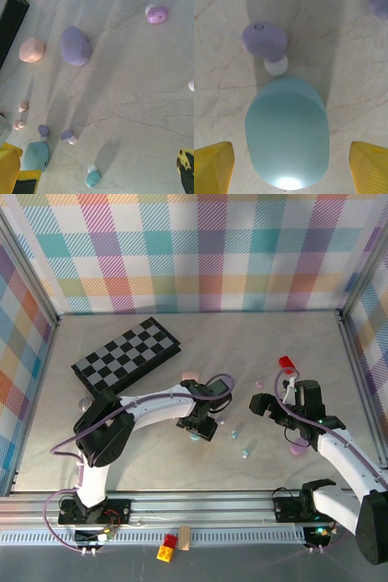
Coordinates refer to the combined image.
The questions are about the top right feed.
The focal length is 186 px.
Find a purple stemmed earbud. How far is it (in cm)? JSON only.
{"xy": [265, 43], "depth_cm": 8.3}
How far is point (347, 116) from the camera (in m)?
0.110
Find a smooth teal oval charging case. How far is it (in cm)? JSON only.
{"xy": [287, 132], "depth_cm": 8.5}
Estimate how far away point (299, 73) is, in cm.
10.2
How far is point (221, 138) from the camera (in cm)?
12.0
